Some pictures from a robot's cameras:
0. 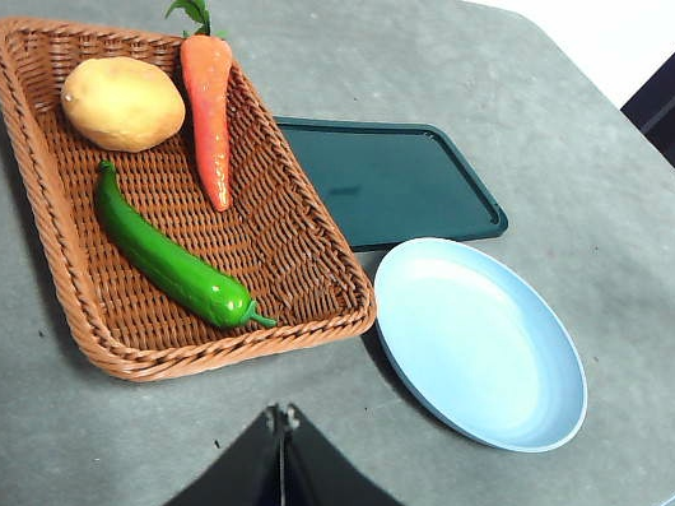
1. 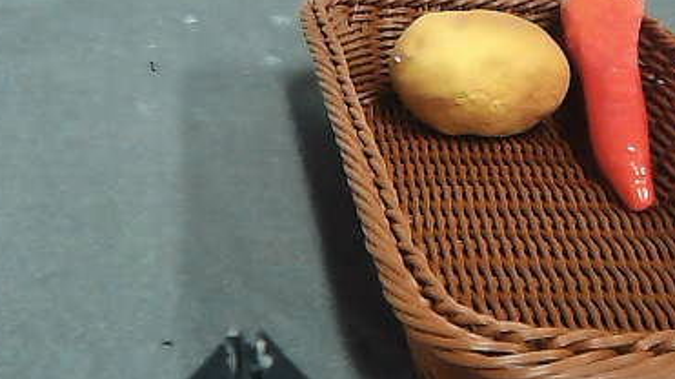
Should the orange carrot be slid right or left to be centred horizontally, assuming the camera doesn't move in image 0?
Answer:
right
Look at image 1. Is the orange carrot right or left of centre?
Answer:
right
